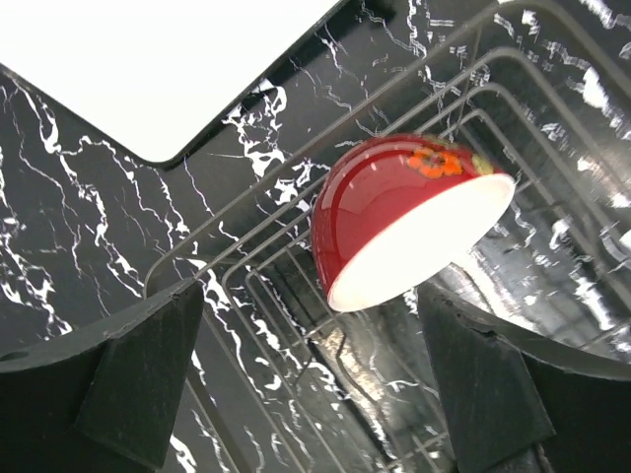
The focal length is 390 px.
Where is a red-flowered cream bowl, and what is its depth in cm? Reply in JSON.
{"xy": [406, 202], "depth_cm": 16.5}
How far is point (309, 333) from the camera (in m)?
0.307
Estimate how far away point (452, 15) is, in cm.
28.7
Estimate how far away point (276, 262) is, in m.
0.313
